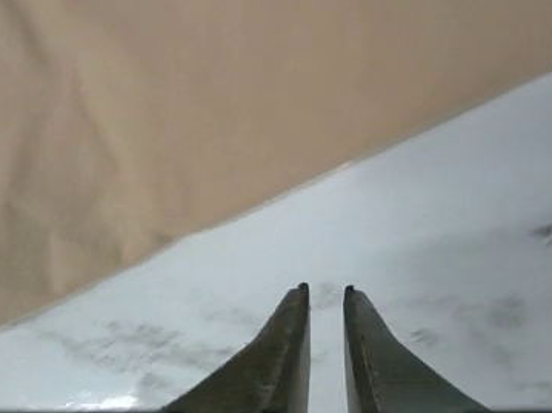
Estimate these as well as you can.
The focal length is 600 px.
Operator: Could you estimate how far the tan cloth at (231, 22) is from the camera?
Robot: The estimated depth of the tan cloth at (231, 22) from the camera is 7.5 inches.
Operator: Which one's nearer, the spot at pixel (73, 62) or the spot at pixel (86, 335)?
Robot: Of the spot at pixel (73, 62) and the spot at pixel (86, 335), the camera is closer to the spot at pixel (73, 62).
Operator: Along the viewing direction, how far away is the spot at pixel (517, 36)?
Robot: The estimated depth of the spot at pixel (517, 36) from the camera is 6.6 inches.
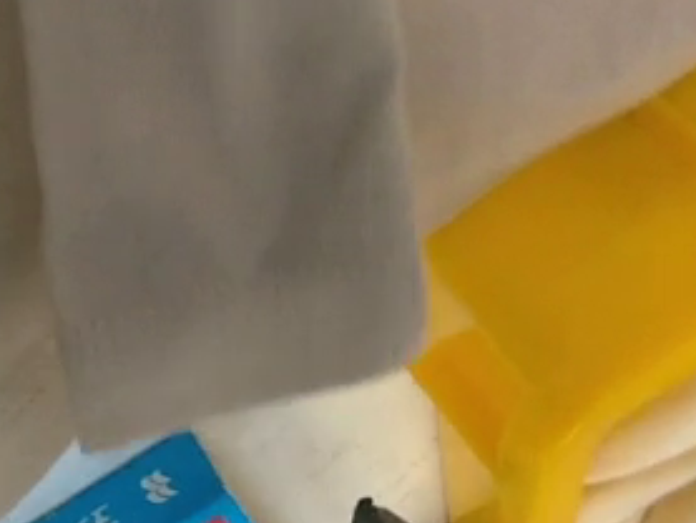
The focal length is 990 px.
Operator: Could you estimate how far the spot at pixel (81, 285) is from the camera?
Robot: The estimated depth of the spot at pixel (81, 285) from the camera is 5.5 inches.
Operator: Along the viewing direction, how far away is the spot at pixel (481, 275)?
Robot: The estimated depth of the spot at pixel (481, 275) from the camera is 8.1 inches.
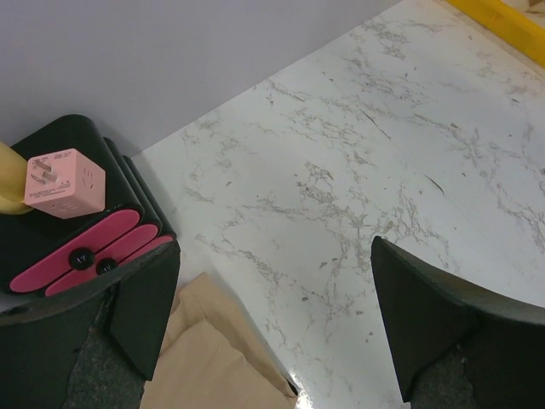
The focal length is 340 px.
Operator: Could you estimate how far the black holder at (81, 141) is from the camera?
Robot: The estimated depth of the black holder at (81, 141) from the camera is 18.8 inches.
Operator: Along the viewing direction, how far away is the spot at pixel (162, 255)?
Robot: The estimated depth of the spot at pixel (162, 255) from the camera is 5.0 inches.
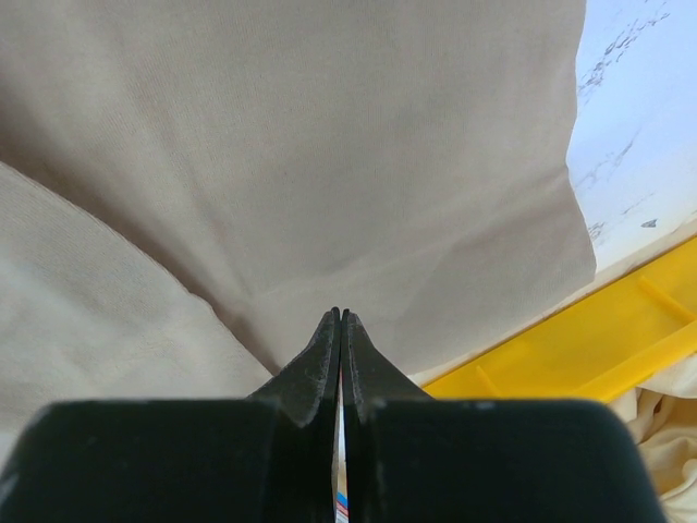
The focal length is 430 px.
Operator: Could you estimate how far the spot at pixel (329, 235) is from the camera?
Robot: The estimated depth of the spot at pixel (329, 235) from the camera is 6.4 inches.
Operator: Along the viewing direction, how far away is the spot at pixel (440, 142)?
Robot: The estimated depth of the spot at pixel (440, 142) from the camera is 6.1 inches.
